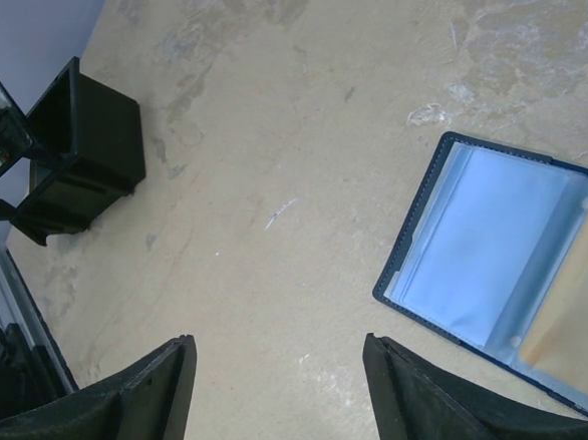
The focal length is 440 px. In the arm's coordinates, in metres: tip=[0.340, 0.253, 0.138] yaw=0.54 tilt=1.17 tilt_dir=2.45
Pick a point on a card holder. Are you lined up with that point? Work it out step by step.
Card holder: pixel (546, 265)
Spot straight below the gripper: (420, 334)
Gap right in the image ≈ 0.066 m
Gap up in the image ≈ 0.032 m
Image right, in the arm's axes = (cos(yaw), sin(yaw)) = (cos(0.54), sin(0.54)) = (0.858, 0.514)
Image up, in the arm's axes = (-sin(yaw), cos(yaw)) = (-0.514, 0.858)
Move = gap right × image right + gap up × image up = 0.066 × (0.858, 0.514) + 0.032 × (-0.514, 0.858) = (0.040, 0.061) m
Goal = tip + move = (0.340, 0.253) + (0.040, 0.061) = (0.380, 0.314) m
Length of the move = √(0.040² + 0.061²) = 0.073 m
Lined up (within 0.02 m)? 0.073 ≥ 0.02, so no
